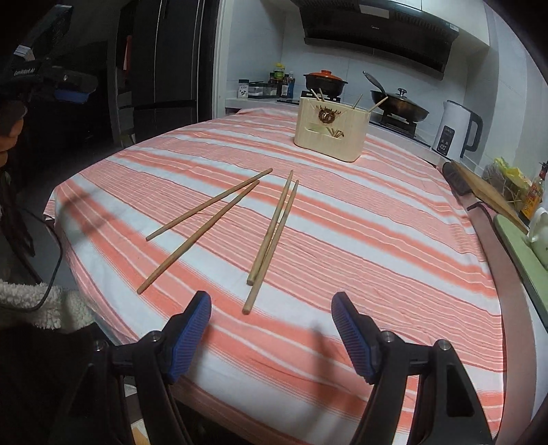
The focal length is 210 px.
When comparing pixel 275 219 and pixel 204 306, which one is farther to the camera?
pixel 275 219

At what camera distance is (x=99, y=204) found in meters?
0.247

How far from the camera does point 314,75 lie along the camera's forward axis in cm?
83.5

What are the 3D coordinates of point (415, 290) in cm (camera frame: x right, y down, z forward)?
(15.4, 5.7, 18.0)

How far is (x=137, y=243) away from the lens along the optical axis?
0.641ft

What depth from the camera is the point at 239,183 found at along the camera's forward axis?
1.026ft

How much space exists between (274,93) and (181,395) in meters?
1.393

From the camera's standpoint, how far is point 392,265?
207 mm

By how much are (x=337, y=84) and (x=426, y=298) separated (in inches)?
43.58

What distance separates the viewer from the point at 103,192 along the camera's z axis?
0.274 meters

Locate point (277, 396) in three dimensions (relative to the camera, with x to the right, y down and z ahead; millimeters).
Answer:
(5, 100, 103)

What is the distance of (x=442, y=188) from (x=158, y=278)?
2.074ft

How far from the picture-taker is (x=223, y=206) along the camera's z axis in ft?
0.857

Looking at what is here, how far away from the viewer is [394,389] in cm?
4.6

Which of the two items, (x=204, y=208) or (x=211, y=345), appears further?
(x=204, y=208)

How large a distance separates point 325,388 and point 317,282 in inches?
3.77

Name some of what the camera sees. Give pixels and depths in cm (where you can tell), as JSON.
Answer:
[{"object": "black range hood", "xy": [376, 33]}, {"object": "white electric kettle", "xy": [457, 131]}, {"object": "holder", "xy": [331, 128], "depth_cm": 41.6}]

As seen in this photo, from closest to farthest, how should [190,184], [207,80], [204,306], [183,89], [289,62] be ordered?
[204,306] < [190,184] < [207,80] < [183,89] < [289,62]
